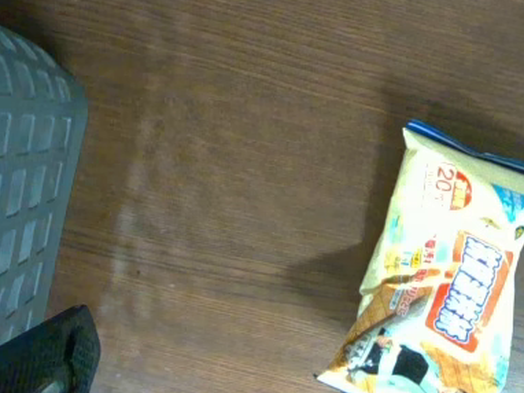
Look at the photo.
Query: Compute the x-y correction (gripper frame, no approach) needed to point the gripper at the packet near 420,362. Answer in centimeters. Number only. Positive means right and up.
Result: (7.1, -18.6)
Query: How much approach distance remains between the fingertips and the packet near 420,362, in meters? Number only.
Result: 0.150
